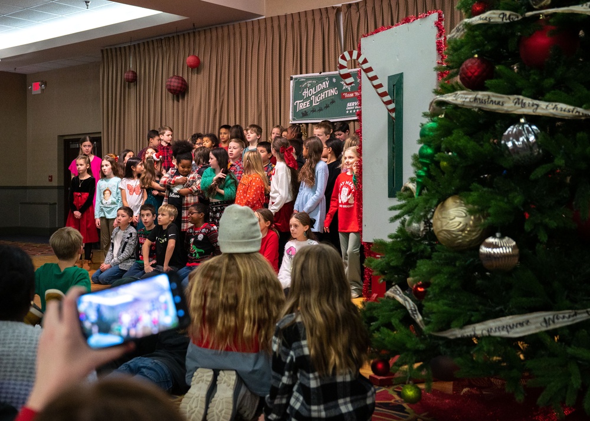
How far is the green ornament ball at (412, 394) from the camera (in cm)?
248.8
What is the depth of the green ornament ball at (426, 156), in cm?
250.8
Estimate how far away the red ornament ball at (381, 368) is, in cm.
253.5
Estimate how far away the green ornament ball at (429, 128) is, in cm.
257.0
